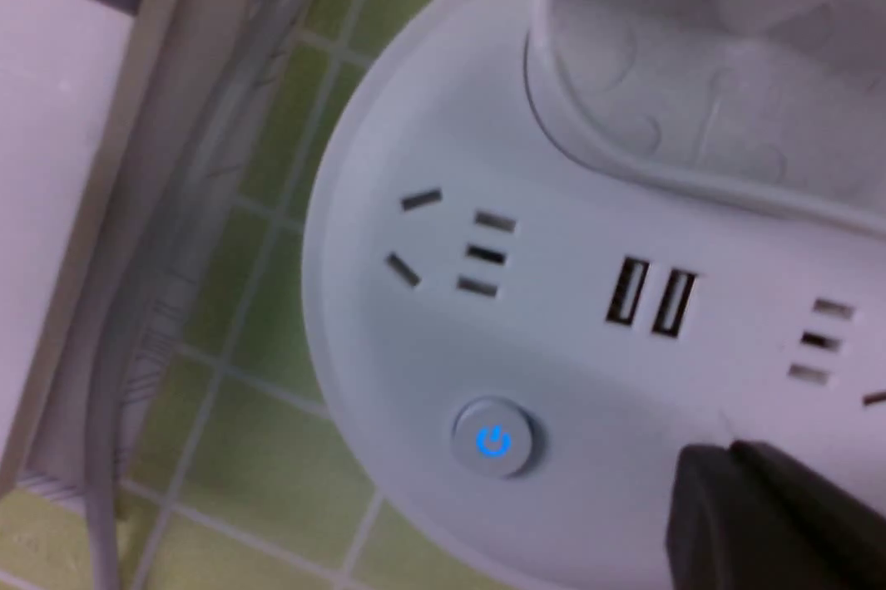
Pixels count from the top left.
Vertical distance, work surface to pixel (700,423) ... 3.3 centimeters
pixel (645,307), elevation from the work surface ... 3.3 centimeters
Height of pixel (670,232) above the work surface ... 3.3 centimeters
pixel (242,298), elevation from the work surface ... 0.0 centimeters
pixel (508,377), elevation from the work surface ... 3.2 centimeters
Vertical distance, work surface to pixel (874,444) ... 3.2 centimeters
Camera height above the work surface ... 17.0 centimeters
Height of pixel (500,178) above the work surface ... 3.2 centimeters
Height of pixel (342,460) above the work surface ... 0.0 centimeters
